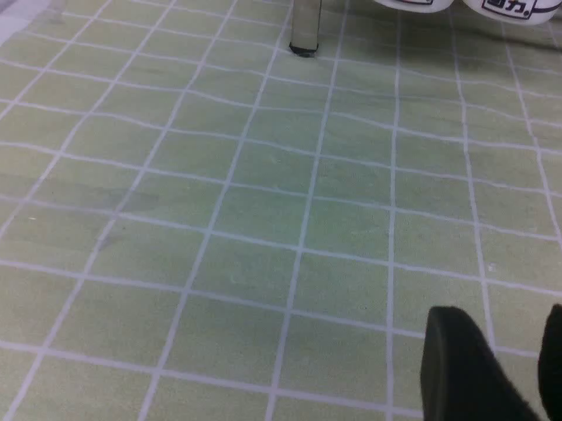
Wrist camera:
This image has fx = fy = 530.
[INFO] 3D distance between the point at (259, 114) and the point at (393, 150): 9.0 centimetres
[INFO] Euclidean distance the point at (519, 62) to the point at (452, 106): 10.1 centimetres
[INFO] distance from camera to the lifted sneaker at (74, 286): not visible
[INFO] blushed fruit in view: false
